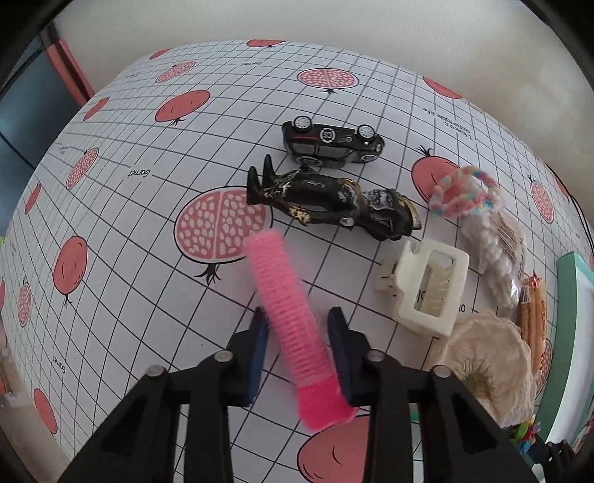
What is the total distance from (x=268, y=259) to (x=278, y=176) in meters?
0.057

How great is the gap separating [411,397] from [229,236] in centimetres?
13.6

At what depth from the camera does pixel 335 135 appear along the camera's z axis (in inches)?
5.34

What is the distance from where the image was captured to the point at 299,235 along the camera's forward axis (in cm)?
14.5

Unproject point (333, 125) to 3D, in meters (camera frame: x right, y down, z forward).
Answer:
(0.034, -0.116, 0.179)

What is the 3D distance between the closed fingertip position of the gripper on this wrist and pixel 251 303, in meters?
0.027

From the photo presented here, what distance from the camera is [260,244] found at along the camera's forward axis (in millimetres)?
126

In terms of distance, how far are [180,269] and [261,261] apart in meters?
0.062

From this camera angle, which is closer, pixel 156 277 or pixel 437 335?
pixel 437 335

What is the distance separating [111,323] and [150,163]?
5.81 inches

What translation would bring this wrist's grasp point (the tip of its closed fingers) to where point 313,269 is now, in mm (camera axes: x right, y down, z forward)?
(11, -26, 8)

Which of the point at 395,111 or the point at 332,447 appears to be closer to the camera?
the point at 332,447

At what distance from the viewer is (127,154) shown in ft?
0.595

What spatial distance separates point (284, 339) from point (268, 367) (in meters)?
0.026

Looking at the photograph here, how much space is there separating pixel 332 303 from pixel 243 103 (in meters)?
0.208

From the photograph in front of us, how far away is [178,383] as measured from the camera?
66mm

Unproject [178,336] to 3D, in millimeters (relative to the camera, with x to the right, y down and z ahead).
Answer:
(-76, 52, 127)

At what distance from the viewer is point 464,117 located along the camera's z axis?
193 mm

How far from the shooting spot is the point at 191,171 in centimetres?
16.6

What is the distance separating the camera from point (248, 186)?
127 mm

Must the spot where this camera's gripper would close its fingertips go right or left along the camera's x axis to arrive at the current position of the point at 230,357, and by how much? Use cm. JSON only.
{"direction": "left", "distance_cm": 2.4}

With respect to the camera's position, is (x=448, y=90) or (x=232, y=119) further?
(x=448, y=90)

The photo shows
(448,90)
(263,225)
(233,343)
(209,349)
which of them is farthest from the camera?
(448,90)

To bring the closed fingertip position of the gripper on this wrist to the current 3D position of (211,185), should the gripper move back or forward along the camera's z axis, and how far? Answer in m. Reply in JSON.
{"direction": "forward", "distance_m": 0.030}

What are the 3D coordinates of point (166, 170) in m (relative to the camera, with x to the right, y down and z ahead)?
(-0.115, -0.075, 0.168)

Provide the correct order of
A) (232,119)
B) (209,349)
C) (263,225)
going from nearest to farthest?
1. (209,349)
2. (263,225)
3. (232,119)

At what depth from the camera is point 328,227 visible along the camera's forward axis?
14.7cm
